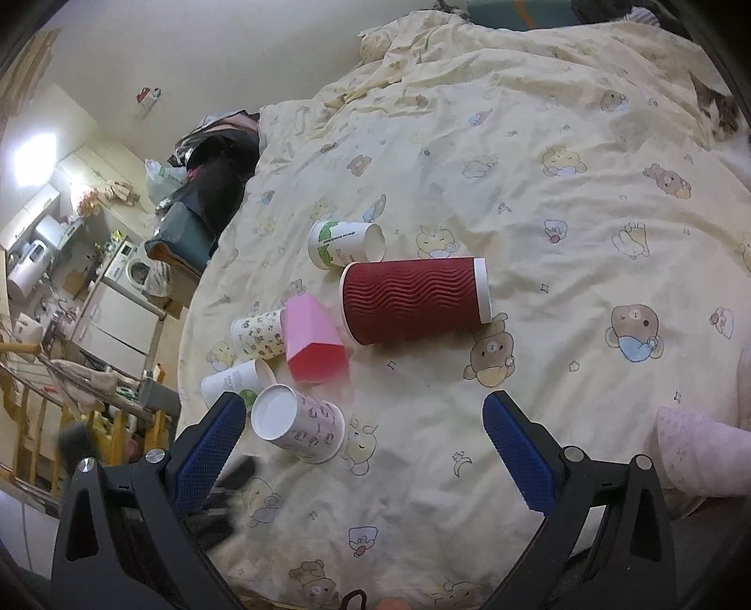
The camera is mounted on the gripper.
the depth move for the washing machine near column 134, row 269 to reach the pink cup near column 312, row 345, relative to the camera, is closer
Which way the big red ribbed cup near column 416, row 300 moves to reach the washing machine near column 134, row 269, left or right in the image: left.
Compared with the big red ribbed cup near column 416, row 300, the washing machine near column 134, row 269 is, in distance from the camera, farther.
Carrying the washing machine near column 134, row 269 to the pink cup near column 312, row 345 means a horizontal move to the right in the frame.
